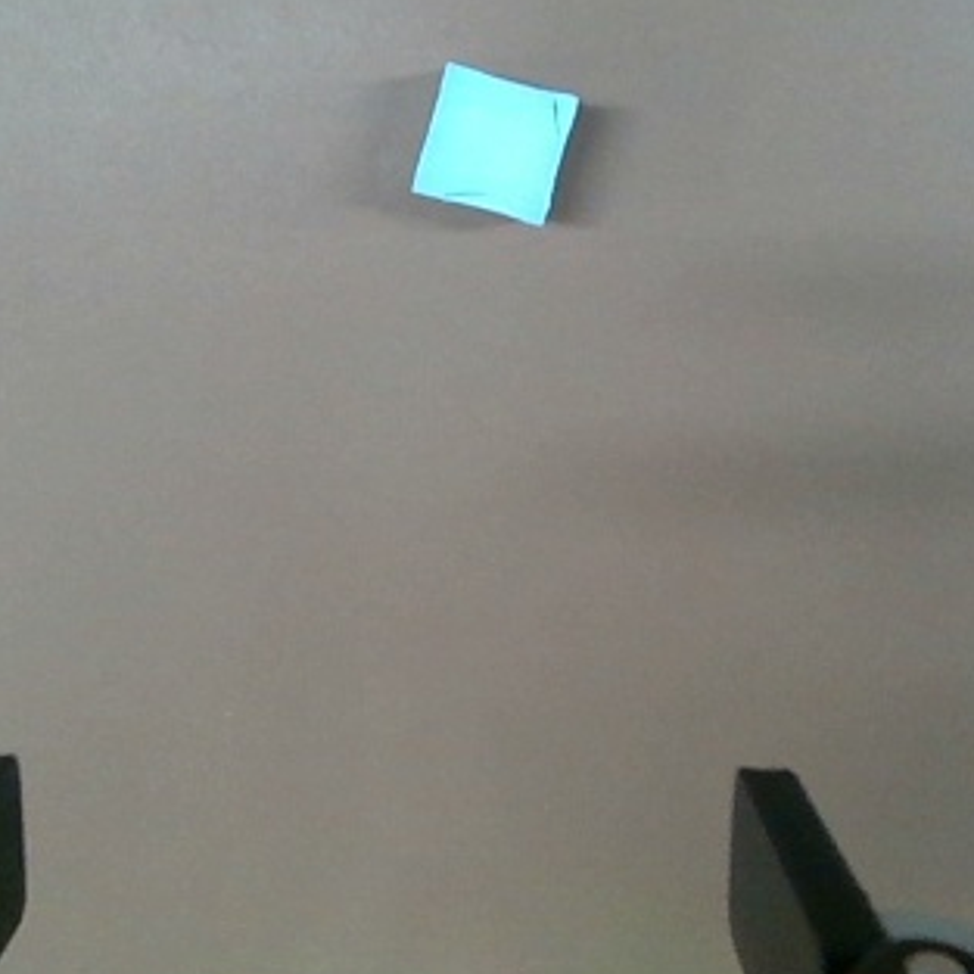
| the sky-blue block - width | 6.0 cm. |
